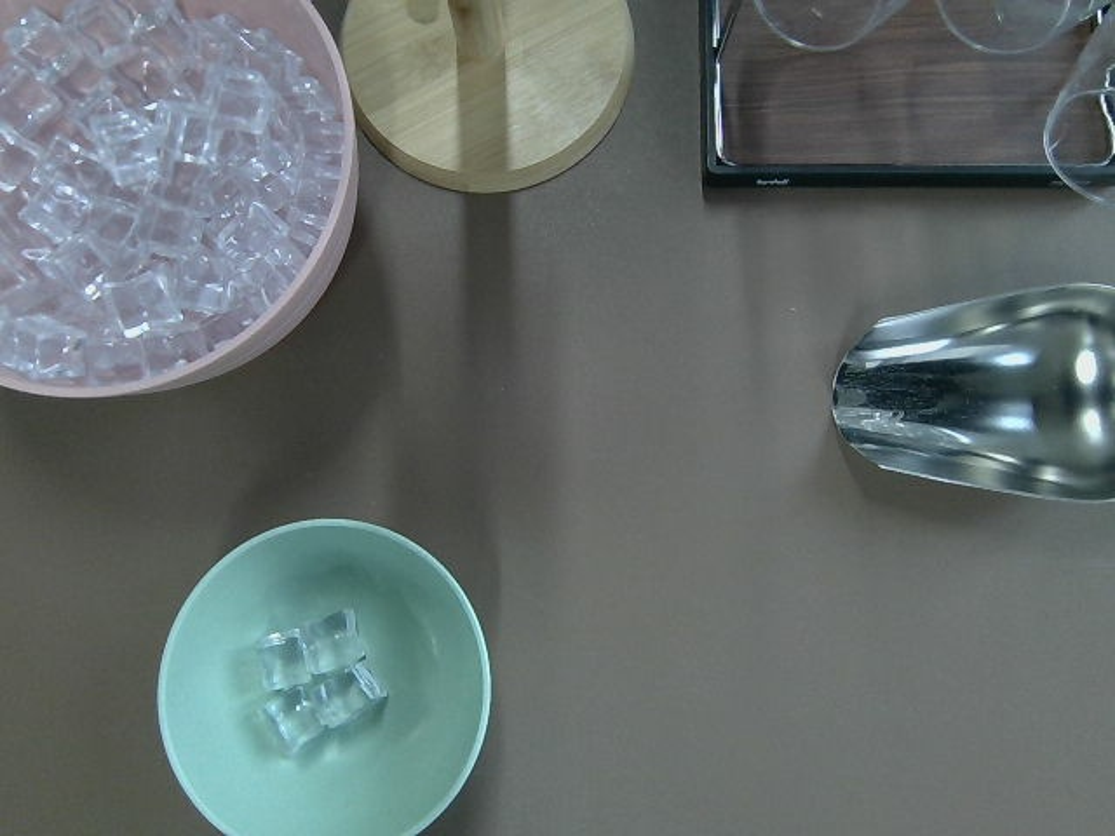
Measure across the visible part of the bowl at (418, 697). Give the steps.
Actual span ≈ 13.7 cm
Opposite edges: (159, 677), (490, 677)
Apparent span = 490 − 159 = 331 px
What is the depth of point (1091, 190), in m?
0.404
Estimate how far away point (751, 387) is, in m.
0.397
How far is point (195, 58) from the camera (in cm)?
36.0
